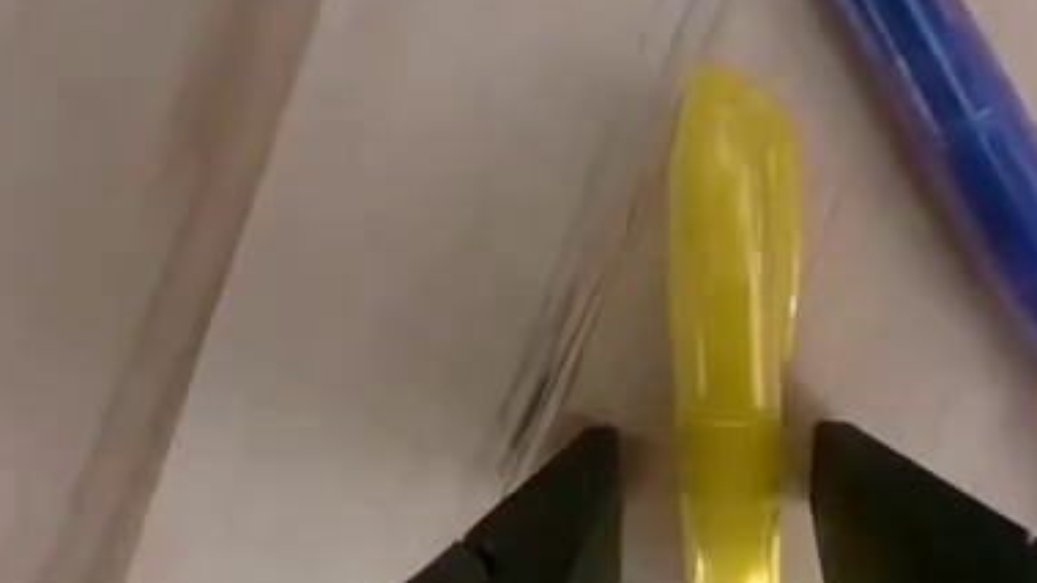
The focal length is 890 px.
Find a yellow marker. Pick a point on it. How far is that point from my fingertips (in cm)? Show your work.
Where the fingertips would meet: at (723, 459), depth ~ 10.9 cm
Yellow marker: at (729, 362), depth ~ 9.7 cm
Forward = object depth - fingertip depth = 9.7 - 10.9 = -1.2 cm
Right of the fingertips ~ -0.1 cm
Down from the fingertips ~ -1.3 cm
Distance = sqrt(forward**2 + right**2 + down**2) = sqrt((-1.2)**2 + (-0.1)**2 + (-1.3)**2) = 1.8 cm
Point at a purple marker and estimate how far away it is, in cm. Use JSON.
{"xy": [953, 140], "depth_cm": 9.3}
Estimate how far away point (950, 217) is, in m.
0.101
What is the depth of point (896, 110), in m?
0.096
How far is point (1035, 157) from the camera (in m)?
0.092
